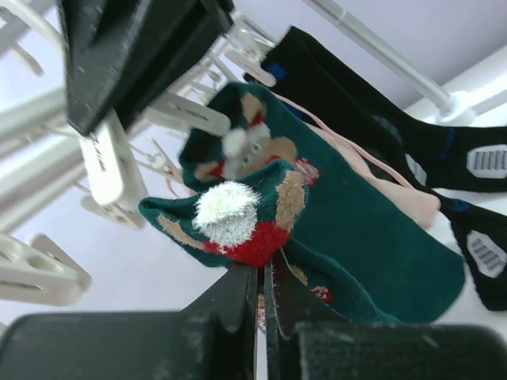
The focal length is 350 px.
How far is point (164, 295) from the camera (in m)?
0.47
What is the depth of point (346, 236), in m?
0.26
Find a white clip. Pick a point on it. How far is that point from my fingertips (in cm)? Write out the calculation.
Where the fingertips would meet: pixel (261, 253), depth ≈ 14.9 cm
White clip: pixel (10, 270), depth ≈ 12.1 cm
Ahead = object depth - fingertip depth = 12.1 - 14.9 = -2.8 cm
Right of the fingertips ≈ -8.9 cm
Down from the fingertips ≈ 0.3 cm
Distance = sqrt(ahead^2 + right^2 + down^2) = sqrt((-2.8)^2 + (-8.9)^2 + 0.3^2) = 9.3 cm
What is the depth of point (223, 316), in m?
0.08
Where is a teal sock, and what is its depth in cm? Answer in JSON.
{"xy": [350, 225], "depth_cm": 25.6}
